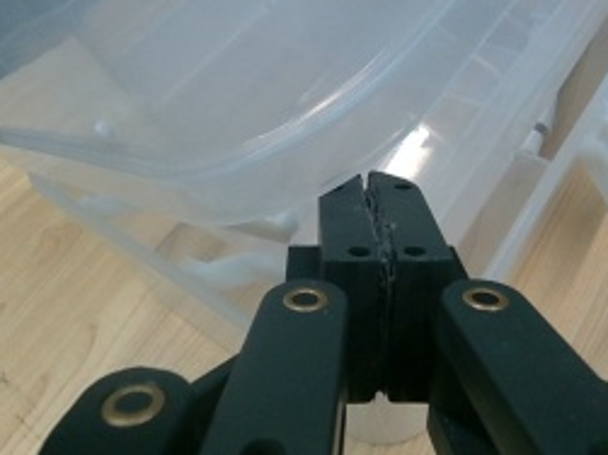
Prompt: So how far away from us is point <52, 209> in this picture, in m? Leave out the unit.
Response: 0.336

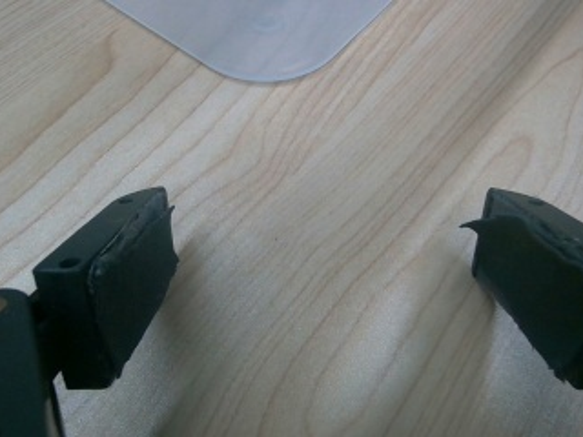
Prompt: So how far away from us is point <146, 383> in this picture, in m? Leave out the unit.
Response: 0.090

